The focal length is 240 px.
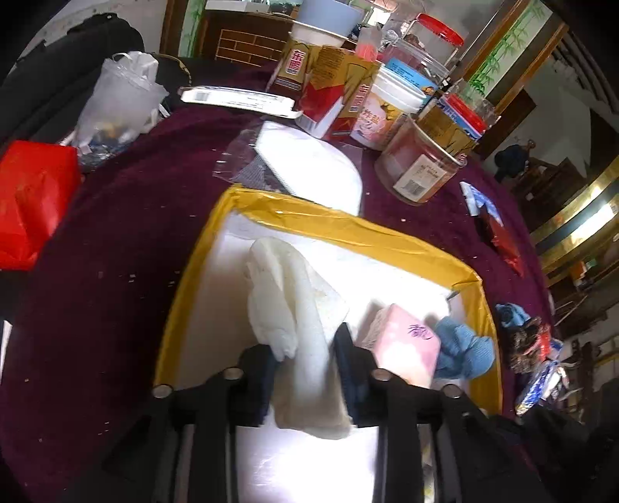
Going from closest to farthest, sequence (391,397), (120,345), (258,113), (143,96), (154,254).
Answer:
(391,397) → (120,345) → (154,254) → (258,113) → (143,96)

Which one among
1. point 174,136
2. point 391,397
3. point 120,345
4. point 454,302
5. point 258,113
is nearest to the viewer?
point 391,397

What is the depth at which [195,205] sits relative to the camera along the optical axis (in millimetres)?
156

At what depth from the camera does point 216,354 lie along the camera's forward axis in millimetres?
118

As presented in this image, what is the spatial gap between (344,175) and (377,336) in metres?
0.168

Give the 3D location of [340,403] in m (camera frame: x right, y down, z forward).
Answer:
(0.015, 0.058, 0.089)

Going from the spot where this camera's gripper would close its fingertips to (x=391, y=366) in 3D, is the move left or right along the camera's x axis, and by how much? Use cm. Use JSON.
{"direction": "right", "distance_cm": 5.0}

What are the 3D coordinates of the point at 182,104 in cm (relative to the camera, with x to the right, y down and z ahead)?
(-14.0, -18.4, 19.6)

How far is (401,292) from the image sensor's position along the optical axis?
0.176m

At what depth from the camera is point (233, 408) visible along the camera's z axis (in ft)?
0.218

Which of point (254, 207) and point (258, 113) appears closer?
point (254, 207)

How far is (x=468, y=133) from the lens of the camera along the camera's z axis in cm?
16.5

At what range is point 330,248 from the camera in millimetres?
164

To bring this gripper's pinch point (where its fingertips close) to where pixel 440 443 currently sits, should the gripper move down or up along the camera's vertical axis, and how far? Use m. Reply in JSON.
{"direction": "down", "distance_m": 0.020}

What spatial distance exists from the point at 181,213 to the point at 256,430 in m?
0.147

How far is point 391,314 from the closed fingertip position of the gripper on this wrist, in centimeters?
5.5

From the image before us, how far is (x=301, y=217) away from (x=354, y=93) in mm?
172

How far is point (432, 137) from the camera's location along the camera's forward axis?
0.613ft

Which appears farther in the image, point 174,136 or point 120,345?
point 174,136

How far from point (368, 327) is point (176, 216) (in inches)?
6.06

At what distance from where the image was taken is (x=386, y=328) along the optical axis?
0.442 ft

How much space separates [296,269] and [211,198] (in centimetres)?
9.9

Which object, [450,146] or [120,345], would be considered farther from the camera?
[450,146]

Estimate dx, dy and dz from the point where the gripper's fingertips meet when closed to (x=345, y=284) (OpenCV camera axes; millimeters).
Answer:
(27, -23, 29)

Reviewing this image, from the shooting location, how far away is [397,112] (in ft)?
0.749

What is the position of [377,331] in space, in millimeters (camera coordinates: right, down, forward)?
(44, 40, 138)

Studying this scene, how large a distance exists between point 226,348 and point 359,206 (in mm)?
172
